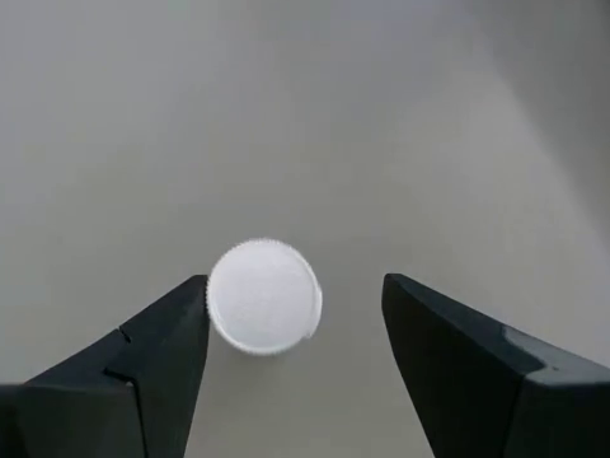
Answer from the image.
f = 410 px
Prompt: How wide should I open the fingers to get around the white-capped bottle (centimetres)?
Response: 2.6 centimetres.

